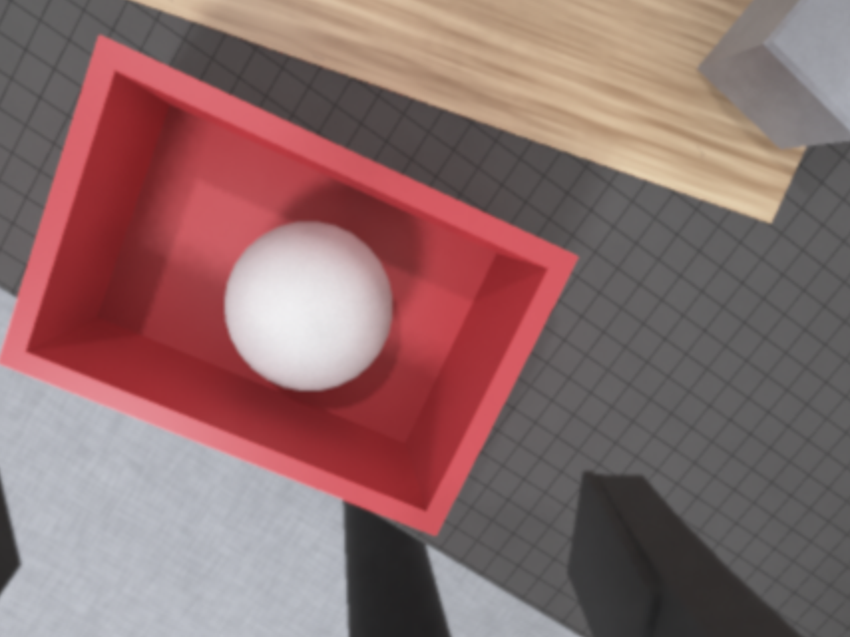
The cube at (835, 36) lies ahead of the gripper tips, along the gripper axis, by 16.1 centimeters.
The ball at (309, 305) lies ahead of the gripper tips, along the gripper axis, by 12.7 centimeters.
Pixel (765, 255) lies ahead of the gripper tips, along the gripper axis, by 19.5 centimeters.
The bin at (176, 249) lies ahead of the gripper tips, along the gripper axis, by 18.3 centimeters.
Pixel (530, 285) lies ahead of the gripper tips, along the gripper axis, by 12.9 centimeters.
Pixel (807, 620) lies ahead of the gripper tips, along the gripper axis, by 17.2 centimeters.
